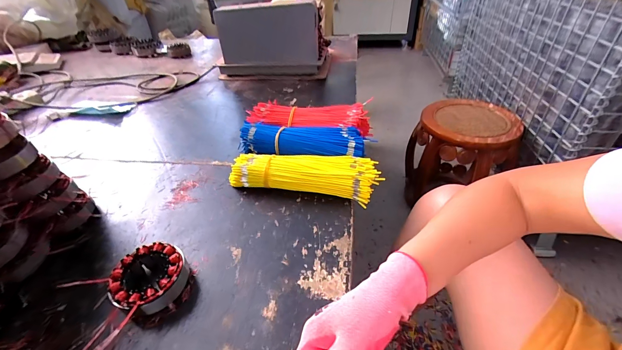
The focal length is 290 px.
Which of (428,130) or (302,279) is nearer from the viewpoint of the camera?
(302,279)

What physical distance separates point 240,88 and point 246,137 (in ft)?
1.223

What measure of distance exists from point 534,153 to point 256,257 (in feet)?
3.168

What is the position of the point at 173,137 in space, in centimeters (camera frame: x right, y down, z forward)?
(-31.6, -8.6, 66.1)

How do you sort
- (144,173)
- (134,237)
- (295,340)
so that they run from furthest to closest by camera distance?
(144,173) → (134,237) → (295,340)

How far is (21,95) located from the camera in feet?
2.721

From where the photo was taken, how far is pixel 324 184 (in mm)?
471

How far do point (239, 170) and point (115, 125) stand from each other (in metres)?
0.501

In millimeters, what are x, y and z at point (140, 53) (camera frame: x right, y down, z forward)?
(-683, -484, 1156)

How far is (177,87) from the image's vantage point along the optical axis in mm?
902

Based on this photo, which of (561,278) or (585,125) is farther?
(561,278)

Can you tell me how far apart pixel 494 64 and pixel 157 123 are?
4.034 ft

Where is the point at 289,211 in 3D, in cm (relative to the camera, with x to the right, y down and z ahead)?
(-3.6, 6.0, 47.2)

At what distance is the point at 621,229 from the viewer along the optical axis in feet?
0.783

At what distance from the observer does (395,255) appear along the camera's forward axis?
280mm

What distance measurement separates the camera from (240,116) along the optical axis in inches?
29.84

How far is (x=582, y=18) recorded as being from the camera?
74.3cm

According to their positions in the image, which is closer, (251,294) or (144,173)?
(251,294)

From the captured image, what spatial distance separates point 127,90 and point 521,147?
1283mm

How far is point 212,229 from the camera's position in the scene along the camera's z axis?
17.90 inches

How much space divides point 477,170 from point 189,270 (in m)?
0.929

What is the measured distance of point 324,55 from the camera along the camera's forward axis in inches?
36.56

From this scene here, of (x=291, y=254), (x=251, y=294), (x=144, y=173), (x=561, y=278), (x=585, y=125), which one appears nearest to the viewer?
(x=251, y=294)
